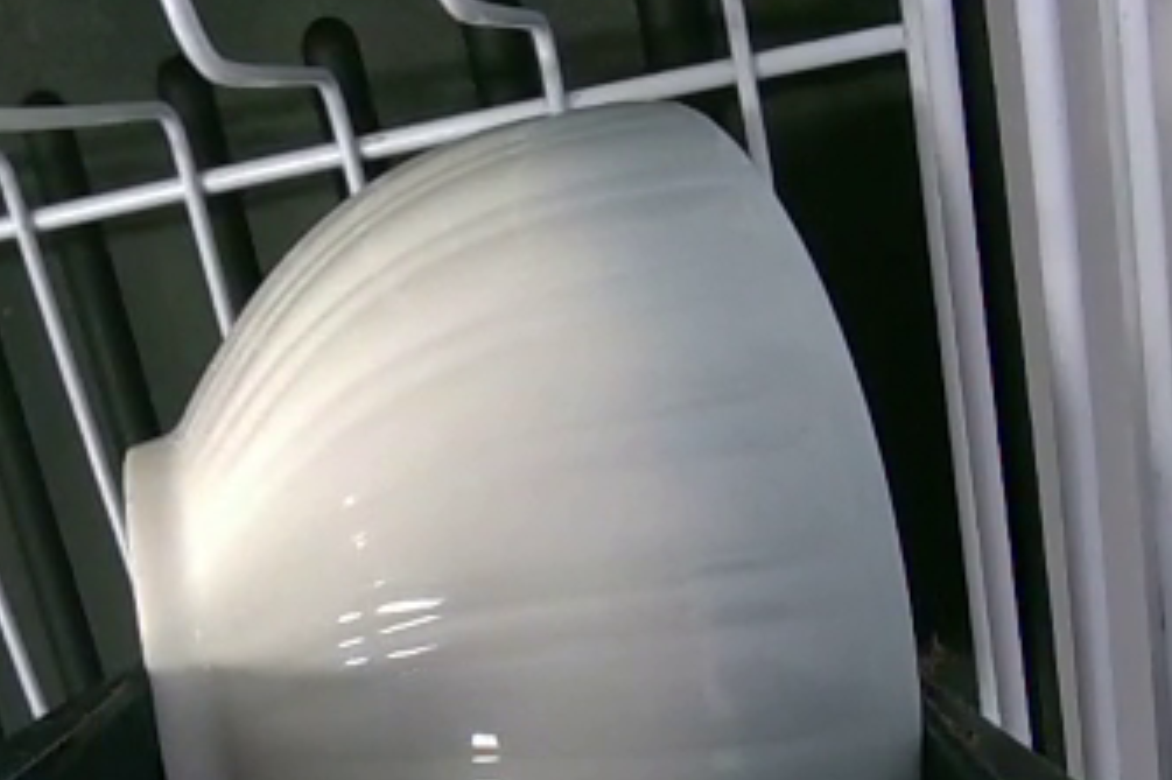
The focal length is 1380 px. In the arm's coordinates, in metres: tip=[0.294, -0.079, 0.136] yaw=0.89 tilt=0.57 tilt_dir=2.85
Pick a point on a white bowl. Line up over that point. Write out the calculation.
White bowl: pixel (516, 547)
Going straight down, the gripper lands at: (527, 693)
Error right in the picture ≈ 0.005 m
Error up in the picture ≈ 0.025 m
Picture right, in the arm's axes = (cos(yaw), sin(yaw)) = (cos(0.89), sin(0.89)) = (0.629, 0.777)
Picture up, in the arm's axes = (-sin(yaw), cos(yaw)) = (-0.777, 0.629)
Move = error right * picture right + error up * picture up = 0.005 * (0.629, 0.777) + 0.025 * (-0.777, 0.629) = (-0.016, 0.020) m
Target = tip + move = (0.294, -0.079) + (-0.016, 0.020) = (0.278, -0.059) m
Length of the move = sqrt((-0.016)^2 + 0.020^2) = 0.026 m
Already lined up (within 0.02 m)? 0.026 >= 0.02, so no
